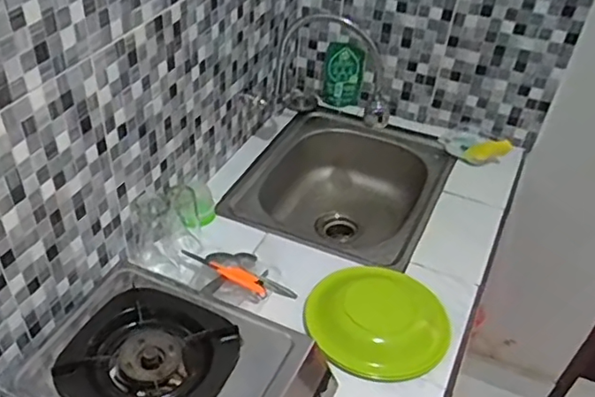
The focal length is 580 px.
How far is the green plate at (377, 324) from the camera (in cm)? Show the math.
Opposite edges: (303, 324), (450, 324)
Actual size ≈ 24.2 cm
Size in pixels = 450 - 303 = 147 px
Distance from the camera = focal length * actual size / size in pixels = 580 * 24.2 / 147 = 95.5 cm
